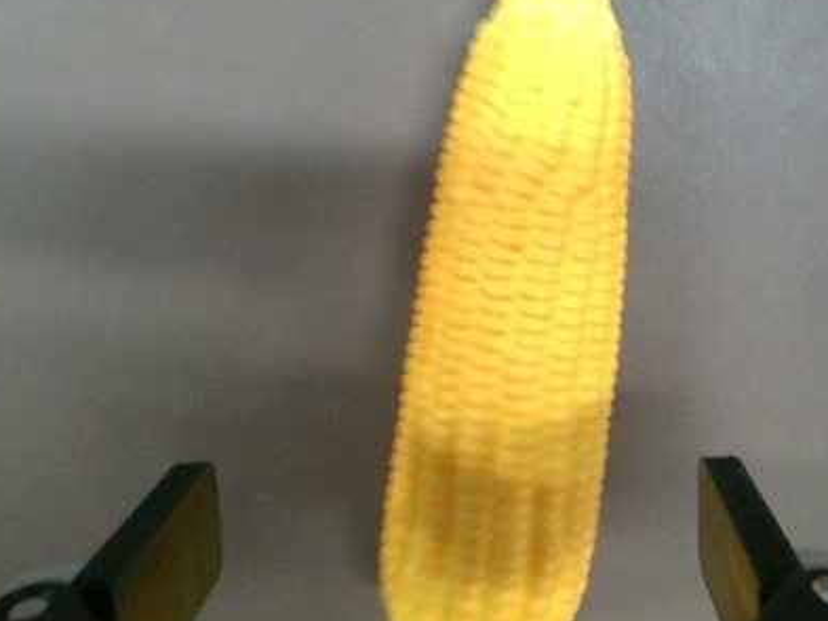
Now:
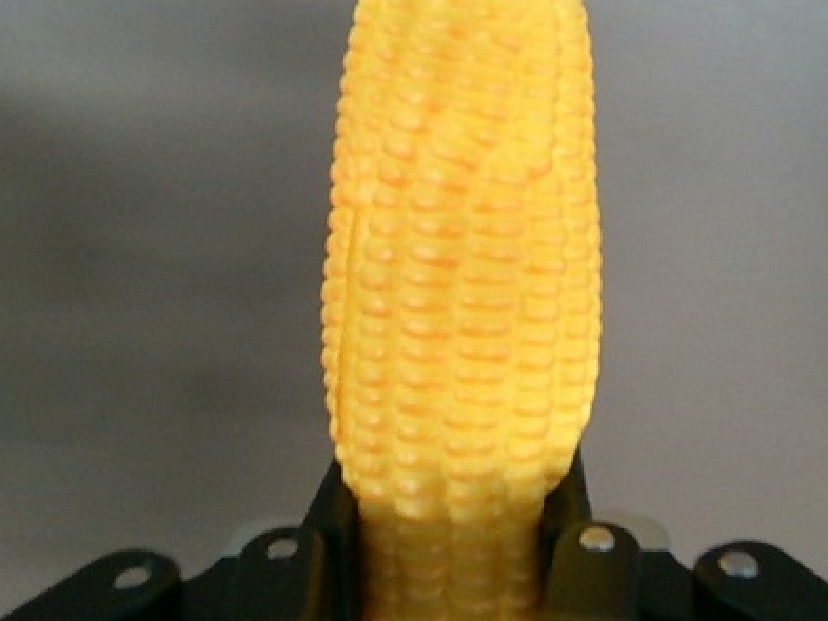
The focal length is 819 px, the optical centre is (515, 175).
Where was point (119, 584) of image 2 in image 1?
on the gripper
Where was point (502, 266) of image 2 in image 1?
moved
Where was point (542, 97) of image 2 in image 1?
moved
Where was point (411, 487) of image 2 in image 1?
moved
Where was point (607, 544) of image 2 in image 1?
on the gripper
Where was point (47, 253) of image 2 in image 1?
out of view
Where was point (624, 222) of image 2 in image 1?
[219, 262]
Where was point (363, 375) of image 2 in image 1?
moved
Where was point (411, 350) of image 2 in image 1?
moved
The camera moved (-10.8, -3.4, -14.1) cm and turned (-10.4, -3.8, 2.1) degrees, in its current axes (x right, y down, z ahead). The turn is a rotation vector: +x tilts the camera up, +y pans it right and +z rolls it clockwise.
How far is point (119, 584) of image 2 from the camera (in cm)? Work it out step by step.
Match in image 1: it moves with the camera, so can't triangulate
Depth by eye ~ 10.5 cm
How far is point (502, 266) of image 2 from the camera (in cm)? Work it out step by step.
Match in image 1: it moved, so can't triangulate
Depth by eye ~ 11.0 cm
